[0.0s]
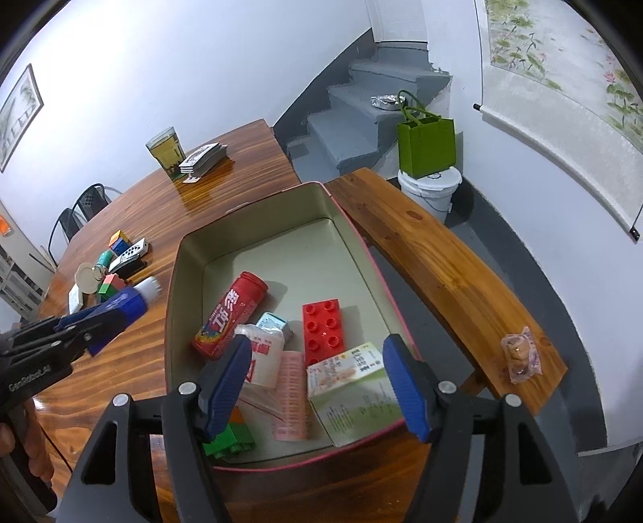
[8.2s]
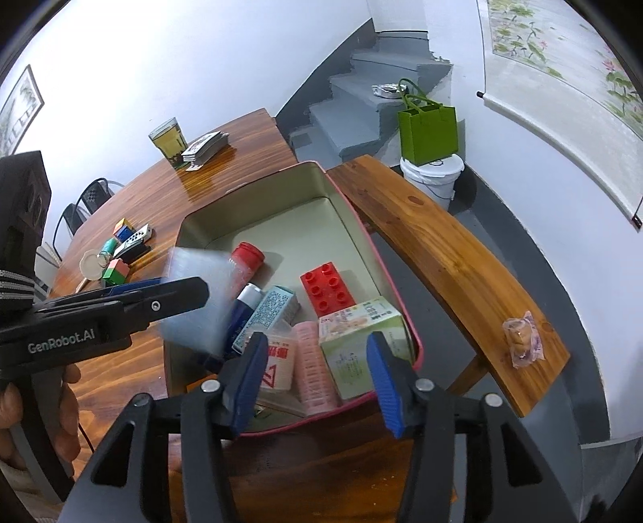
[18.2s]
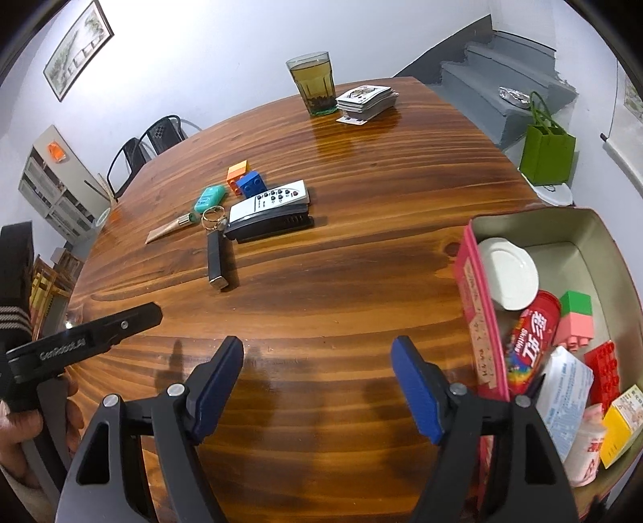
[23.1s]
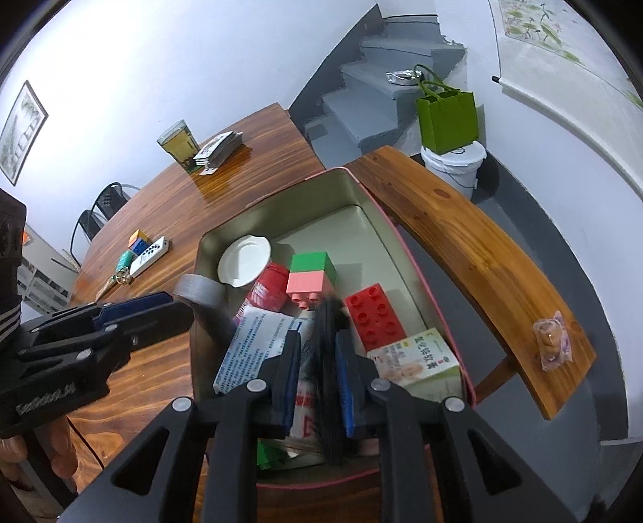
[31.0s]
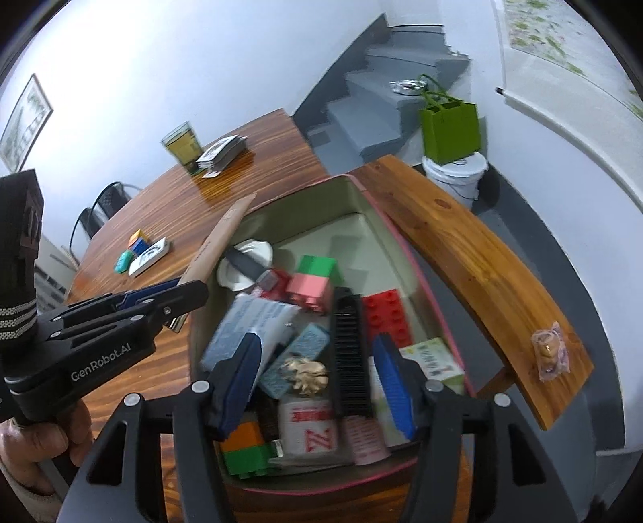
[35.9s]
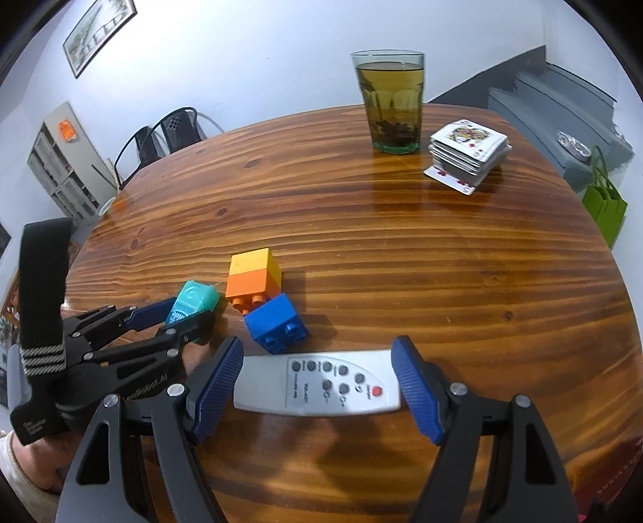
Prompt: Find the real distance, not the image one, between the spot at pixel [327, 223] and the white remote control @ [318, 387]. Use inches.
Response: roughly 5.9 inches

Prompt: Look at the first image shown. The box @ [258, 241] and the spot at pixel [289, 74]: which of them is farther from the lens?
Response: the spot at pixel [289, 74]

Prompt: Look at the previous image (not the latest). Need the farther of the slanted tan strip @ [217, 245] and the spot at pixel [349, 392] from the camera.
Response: the slanted tan strip @ [217, 245]

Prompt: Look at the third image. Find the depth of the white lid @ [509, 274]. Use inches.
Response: roughly 6.1 inches

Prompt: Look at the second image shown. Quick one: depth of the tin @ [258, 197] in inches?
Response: roughly 11.1 inches

